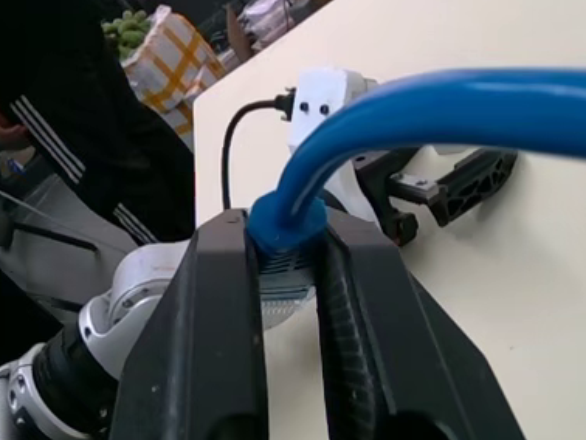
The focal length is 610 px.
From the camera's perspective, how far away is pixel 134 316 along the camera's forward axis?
0.325 metres

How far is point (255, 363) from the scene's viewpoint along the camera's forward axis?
63 millimetres

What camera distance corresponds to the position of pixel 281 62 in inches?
28.39

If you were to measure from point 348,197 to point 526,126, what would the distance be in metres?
0.286

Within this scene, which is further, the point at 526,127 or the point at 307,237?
the point at 307,237

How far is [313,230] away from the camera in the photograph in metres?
0.085

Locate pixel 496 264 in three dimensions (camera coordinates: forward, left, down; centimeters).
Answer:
(35.9, -11.3, 2.4)

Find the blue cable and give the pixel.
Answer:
(473,116)

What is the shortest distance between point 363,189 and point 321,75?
7.4 cm

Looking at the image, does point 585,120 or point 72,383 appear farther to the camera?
point 72,383

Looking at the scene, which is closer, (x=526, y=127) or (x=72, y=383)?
(x=526, y=127)

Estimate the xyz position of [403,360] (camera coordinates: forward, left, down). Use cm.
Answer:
(6.6, -1.1, 1.4)

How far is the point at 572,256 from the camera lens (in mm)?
336

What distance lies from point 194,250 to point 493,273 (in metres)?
0.304

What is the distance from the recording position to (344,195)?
332 mm

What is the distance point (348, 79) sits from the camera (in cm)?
31.2

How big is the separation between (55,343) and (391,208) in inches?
8.51

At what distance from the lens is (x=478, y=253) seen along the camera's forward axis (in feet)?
1.216
